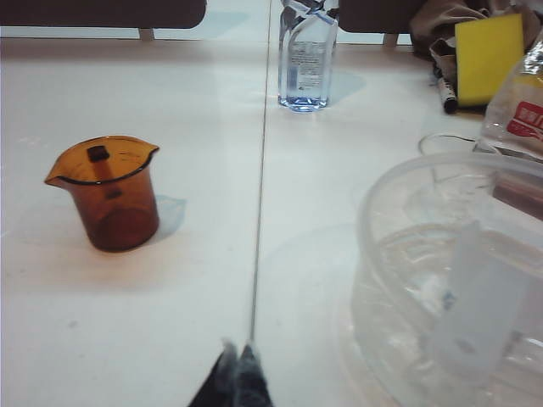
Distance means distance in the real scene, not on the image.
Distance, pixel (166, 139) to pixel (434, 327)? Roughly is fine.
0.31 m
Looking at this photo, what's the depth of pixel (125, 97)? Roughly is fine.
0.47 m
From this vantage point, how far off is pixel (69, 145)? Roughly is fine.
0.38 m
